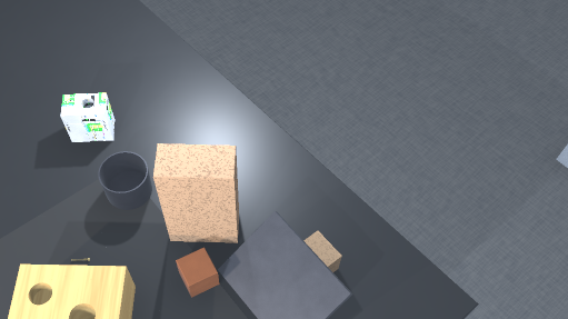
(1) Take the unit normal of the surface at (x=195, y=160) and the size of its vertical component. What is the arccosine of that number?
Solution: ~0°.
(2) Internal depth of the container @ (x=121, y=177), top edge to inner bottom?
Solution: ~5 cm.
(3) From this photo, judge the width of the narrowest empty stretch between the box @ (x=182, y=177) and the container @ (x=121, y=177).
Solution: ~4 cm.
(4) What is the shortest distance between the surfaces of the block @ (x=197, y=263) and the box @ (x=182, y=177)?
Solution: ~3 cm.
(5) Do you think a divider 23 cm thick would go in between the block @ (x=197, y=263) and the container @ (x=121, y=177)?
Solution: No.
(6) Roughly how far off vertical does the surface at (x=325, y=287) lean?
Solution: ~61°.
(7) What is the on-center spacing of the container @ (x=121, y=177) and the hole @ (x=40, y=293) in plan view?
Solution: ~21 cm.
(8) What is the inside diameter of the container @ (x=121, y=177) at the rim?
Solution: ~7 cm.
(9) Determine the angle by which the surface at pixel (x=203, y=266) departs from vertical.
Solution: ~90°.
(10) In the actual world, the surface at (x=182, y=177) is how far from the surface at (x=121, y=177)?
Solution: ~24 cm.
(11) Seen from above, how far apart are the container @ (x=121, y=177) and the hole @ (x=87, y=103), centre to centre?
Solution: ~13 cm.
